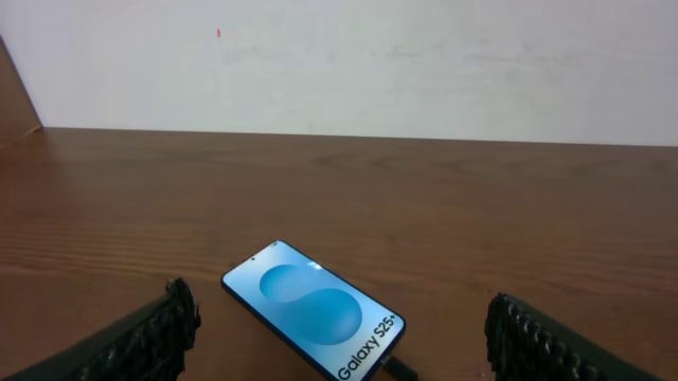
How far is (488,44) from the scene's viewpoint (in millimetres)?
536

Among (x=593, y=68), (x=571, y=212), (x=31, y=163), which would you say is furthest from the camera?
(x=593, y=68)

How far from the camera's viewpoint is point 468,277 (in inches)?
13.00

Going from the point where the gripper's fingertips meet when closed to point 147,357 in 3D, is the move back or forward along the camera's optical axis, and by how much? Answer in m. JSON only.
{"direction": "back", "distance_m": 0.017}

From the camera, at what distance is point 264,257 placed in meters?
0.33

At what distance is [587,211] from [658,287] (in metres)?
0.13

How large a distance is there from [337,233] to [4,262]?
1.073ft

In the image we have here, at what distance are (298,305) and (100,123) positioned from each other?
21.97 inches

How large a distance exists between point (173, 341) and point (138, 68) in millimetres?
606

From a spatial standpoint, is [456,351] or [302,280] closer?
[456,351]

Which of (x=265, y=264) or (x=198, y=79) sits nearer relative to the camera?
(x=265, y=264)

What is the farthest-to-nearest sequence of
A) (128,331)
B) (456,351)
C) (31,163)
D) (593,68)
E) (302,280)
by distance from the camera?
1. (593,68)
2. (31,163)
3. (302,280)
4. (456,351)
5. (128,331)

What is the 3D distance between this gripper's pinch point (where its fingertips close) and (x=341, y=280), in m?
0.22

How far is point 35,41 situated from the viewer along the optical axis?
1.783 ft

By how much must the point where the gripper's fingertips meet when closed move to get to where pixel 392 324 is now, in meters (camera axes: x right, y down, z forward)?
(0.041, 0.072, 0.177)

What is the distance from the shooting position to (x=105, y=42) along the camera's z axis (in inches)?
21.36

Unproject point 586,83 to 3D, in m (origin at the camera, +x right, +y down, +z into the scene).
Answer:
(0.404, -0.178, 0.563)

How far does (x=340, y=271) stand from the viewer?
0.33m

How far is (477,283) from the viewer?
32.5 centimetres

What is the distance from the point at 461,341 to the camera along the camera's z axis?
272mm

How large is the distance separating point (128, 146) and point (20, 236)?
0.23 metres

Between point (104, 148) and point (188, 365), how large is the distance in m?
0.45

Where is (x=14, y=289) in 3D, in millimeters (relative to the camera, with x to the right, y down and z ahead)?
(-292, 88, 304)

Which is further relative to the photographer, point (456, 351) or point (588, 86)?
point (588, 86)

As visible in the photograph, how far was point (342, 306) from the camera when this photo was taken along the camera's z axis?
287mm

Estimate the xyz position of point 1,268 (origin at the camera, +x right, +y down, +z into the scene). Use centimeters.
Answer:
(-32.4, 7.4, 32.5)

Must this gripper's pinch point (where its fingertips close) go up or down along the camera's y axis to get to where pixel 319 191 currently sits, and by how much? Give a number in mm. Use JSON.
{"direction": "up", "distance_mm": 33}
